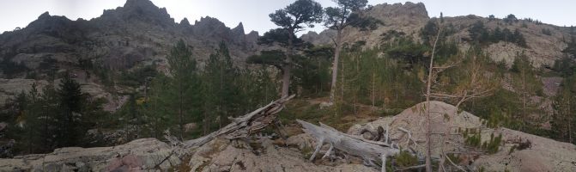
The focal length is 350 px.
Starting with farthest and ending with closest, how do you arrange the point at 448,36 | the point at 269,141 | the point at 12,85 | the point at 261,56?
the point at 448,36
the point at 12,85
the point at 261,56
the point at 269,141

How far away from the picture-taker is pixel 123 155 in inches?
513

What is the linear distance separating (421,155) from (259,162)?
6.40 m

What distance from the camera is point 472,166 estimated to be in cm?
1309

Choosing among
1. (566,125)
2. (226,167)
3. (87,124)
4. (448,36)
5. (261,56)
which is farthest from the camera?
(448,36)

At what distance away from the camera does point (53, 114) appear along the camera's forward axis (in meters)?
26.5

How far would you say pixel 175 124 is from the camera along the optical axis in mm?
25156

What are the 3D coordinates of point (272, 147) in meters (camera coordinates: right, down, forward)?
(-0.62, 2.47, 13.99)

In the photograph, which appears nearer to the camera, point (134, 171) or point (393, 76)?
point (134, 171)

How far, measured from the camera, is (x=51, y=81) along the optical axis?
63.0 meters

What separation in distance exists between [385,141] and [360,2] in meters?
23.3

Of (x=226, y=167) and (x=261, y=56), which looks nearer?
(x=226, y=167)

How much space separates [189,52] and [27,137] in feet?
50.1

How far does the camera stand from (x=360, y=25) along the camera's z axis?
36344mm

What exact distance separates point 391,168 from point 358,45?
58.7m

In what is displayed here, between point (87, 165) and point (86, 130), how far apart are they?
15361 millimetres

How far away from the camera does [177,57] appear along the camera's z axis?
2567 centimetres

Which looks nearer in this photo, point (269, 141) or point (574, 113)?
point (269, 141)

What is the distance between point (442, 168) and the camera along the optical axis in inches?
432

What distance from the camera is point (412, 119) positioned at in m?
17.6

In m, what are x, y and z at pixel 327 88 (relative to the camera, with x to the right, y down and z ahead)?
(5.08, 0.28, 44.75)

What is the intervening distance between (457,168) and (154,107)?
23.9m

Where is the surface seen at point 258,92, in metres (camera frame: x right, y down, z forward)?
(-2.54, 0.56, 30.31)
